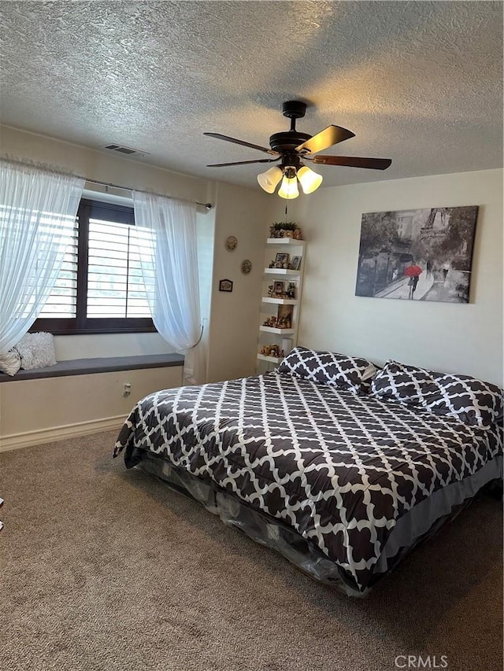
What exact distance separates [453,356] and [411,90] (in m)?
2.25

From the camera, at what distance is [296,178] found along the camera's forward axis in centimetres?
271

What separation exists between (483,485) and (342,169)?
104 inches

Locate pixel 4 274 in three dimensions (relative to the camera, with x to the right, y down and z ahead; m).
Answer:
(-1.82, -0.45, 3.36)

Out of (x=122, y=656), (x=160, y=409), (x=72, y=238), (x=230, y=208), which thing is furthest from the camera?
(x=230, y=208)

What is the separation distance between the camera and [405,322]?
4070mm

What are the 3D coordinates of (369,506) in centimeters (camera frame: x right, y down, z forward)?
(54, 79, 210)

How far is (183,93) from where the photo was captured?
8.14 ft

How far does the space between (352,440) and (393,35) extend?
2.00 meters

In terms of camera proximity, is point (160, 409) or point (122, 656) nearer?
point (122, 656)

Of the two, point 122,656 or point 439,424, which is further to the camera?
point 439,424

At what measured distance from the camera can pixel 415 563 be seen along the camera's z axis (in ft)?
8.27

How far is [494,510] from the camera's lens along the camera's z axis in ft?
10.5

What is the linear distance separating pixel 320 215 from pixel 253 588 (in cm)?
353

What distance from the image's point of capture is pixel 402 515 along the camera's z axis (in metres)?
2.19

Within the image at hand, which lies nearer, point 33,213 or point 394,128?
point 394,128

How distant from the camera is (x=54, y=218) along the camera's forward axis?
357 cm

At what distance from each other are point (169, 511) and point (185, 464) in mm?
309

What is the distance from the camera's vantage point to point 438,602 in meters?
2.21

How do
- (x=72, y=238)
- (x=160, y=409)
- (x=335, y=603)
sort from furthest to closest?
(x=72, y=238) → (x=160, y=409) → (x=335, y=603)

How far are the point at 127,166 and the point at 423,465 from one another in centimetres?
338

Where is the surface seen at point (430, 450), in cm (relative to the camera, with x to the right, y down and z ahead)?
(102, 66, 261)

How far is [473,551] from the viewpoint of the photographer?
2.66 meters
